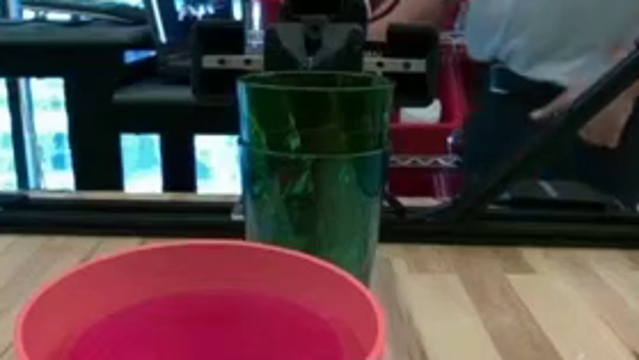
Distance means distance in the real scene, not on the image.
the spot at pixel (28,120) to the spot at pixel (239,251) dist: 108.6 inches
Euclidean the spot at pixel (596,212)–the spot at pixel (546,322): 10.4 inches
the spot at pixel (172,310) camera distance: 13.5 inches
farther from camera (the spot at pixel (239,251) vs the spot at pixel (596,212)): the spot at pixel (596,212)
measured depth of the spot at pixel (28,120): 112.5 inches
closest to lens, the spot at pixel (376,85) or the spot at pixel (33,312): the spot at pixel (33,312)
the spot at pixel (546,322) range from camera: 22.6 inches
